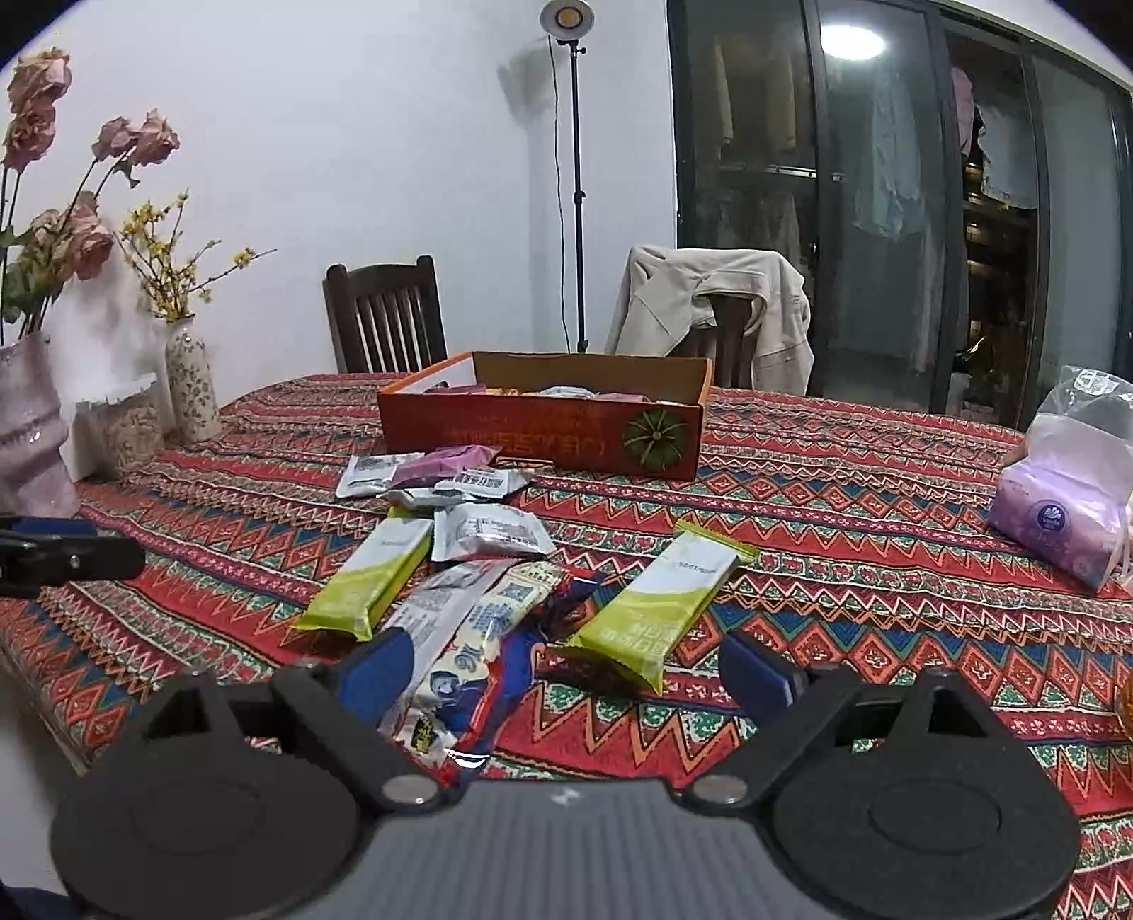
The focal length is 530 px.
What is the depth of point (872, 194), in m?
1.802
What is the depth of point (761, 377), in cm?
128.7
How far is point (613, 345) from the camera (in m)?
1.425
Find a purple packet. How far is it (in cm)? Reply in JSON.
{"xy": [442, 464], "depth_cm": 42.3}
